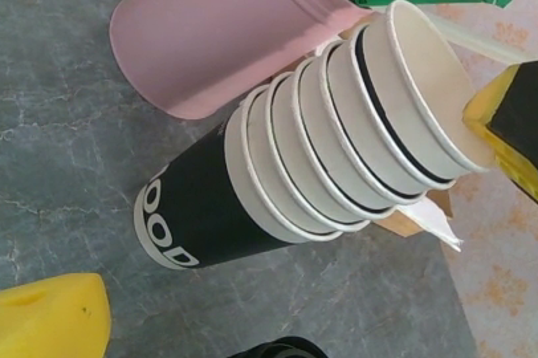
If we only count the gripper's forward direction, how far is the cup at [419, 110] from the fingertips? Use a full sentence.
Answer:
Along the tool axis, the cup at [419, 110] sits beyond the tool tip by 0.118 meters.
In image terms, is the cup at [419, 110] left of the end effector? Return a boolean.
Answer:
false
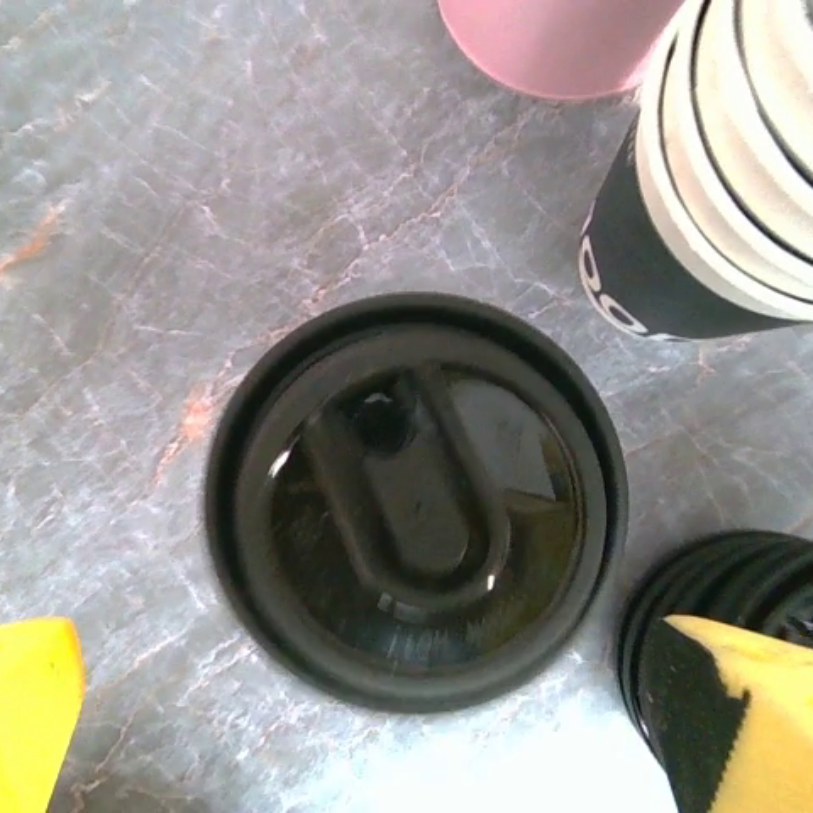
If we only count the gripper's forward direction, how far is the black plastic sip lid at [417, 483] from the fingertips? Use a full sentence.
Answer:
Along the tool axis, the black plastic sip lid at [417, 483] sits beyond the tool tip by 0.040 meters.
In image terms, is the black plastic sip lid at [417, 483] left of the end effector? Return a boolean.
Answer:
false
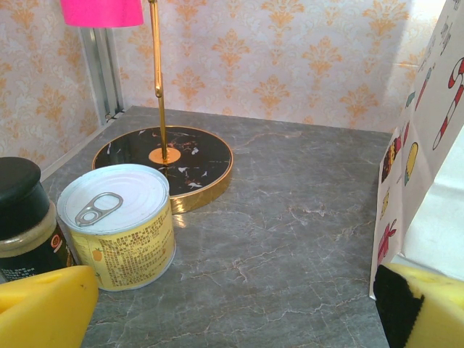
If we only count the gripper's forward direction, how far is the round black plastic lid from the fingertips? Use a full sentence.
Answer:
Along the tool axis, the round black plastic lid sits beyond the tool tip by 0.053 meters.
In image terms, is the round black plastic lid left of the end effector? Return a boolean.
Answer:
true
